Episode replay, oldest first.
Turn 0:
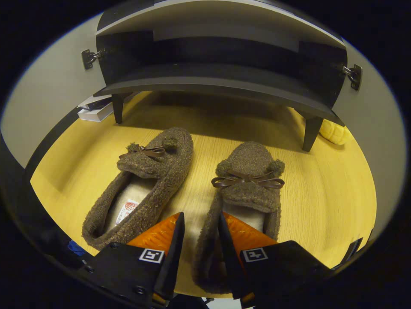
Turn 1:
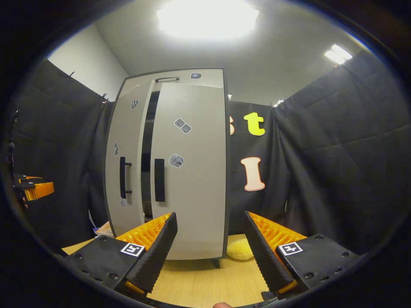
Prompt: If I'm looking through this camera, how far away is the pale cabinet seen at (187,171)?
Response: About 0.409 m.

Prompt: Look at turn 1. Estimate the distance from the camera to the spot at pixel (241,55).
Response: About 1.246 m.

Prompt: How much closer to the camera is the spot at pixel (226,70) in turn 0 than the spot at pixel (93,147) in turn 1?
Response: 0.706 m.

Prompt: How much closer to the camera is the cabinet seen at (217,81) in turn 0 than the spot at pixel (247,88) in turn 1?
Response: 1.320 m.

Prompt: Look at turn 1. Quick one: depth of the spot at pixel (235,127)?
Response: About 1.270 m.

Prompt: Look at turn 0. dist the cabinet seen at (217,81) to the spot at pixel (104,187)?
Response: About 0.276 m.

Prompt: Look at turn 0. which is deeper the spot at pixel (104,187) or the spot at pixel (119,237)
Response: The spot at pixel (104,187).

